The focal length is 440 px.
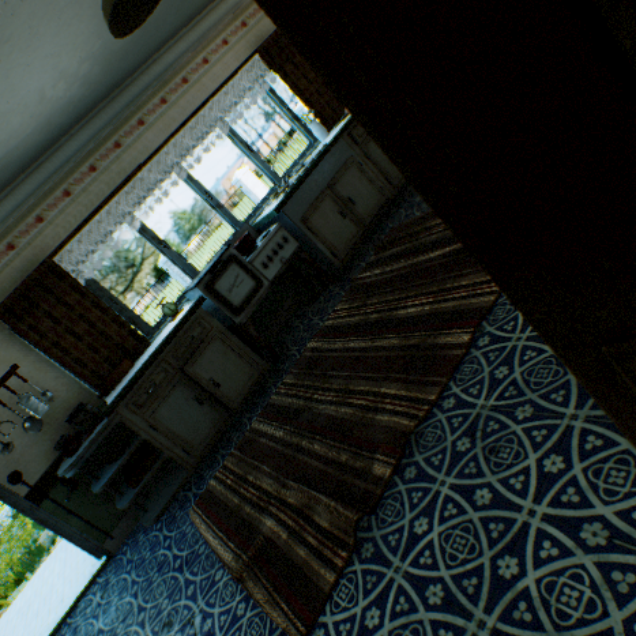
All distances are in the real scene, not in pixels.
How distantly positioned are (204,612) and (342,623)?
1206 mm

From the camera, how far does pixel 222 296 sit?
453 cm

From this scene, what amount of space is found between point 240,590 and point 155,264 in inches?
2922

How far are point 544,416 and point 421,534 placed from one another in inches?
29.5

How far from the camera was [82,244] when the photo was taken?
4.49 m

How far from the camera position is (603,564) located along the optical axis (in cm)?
145

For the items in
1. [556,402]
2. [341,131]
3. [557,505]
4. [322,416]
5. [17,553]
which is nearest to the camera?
[557,505]

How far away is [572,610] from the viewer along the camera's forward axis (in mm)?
1416

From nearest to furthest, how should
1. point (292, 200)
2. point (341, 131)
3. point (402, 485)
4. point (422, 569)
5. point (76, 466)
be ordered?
point (422, 569) < point (402, 485) < point (76, 466) < point (292, 200) < point (341, 131)

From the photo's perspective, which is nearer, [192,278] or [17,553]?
[192,278]

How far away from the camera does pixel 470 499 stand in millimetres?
1943

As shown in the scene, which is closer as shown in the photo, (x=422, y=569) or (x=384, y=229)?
(x=422, y=569)

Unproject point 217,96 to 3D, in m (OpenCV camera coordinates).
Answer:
(-1.28, -2.75, 5.44)

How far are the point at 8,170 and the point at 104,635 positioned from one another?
4.20m

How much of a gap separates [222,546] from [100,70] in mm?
4326

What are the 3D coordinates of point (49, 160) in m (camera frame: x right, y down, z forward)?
(-2.80, -1.64, 4.33)

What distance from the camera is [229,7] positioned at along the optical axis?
5.58 m

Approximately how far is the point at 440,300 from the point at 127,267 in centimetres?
7353

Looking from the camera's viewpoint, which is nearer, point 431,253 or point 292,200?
point 431,253

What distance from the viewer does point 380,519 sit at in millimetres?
2202

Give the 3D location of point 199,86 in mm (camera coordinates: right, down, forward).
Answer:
(-1471, -2820, 5336)

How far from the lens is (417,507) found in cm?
210

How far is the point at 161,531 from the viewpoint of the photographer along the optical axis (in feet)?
12.8
